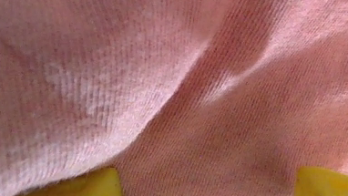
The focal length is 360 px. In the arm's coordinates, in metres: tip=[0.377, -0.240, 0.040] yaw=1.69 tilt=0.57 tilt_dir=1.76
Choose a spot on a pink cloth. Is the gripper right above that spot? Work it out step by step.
Pink cloth: pixel (209, 63)
Where the gripper would land: (201, 181)
Offset right in the image ~ 0.005 m
Offset up in the image ~ 0.033 m
Image right, in the arm's axes = (cos(yaw), sin(yaw)) = (cos(1.69), sin(1.69)) = (-0.119, 0.993)
Image up, in the arm's axes = (-sin(yaw), cos(yaw)) = (-0.993, -0.119)
Move = offset right * image right + offset up * image up = 0.005 * (-0.119, 0.993) + 0.033 * (-0.993, -0.119) = (-0.033, 0.001) m
New position = tip + move = (0.377, -0.240) + (-0.033, 0.001) = (0.344, -0.239) m
Length of the move = sqrt((-0.033)**2 + 0.001**2) = 0.033 m
Lined up (within 0.02 m)? 0.033 >= 0.02, so no
